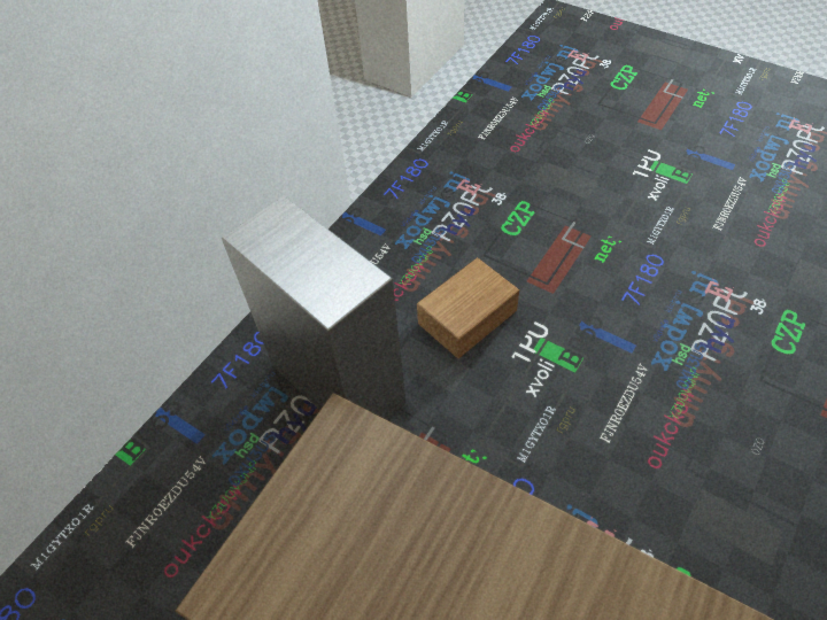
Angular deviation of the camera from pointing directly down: 36 degrees
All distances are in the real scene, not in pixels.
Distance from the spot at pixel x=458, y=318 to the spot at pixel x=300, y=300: 159 millimetres
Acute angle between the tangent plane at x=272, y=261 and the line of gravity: 90 degrees
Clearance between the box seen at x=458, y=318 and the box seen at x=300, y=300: 52 millimetres
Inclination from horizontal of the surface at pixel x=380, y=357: 90 degrees
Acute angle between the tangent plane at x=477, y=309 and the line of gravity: 90 degrees
